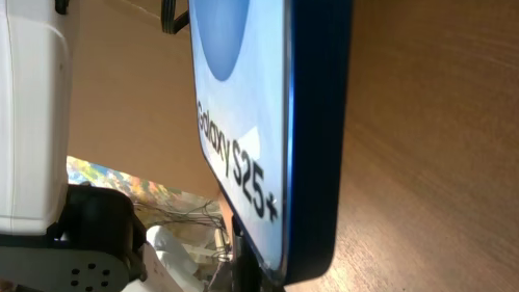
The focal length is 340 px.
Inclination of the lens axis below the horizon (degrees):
25
